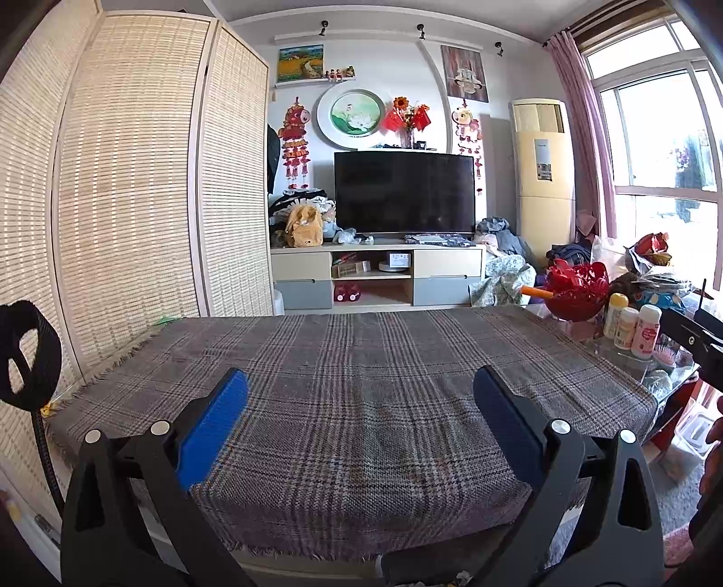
Q: How much distance lies between the spot at (406, 263) and the spot at (347, 134), point to point?
A) 75cm
B) 115cm
A: B)
Q: How far back from the lens is the spot at (347, 134)?
A) 353cm
B) 194cm
A: B)
Q: Tell me the distance from the viewpoint to the spot at (350, 418).
A) 32cm
B) 46cm
C) 65cm
A: A)
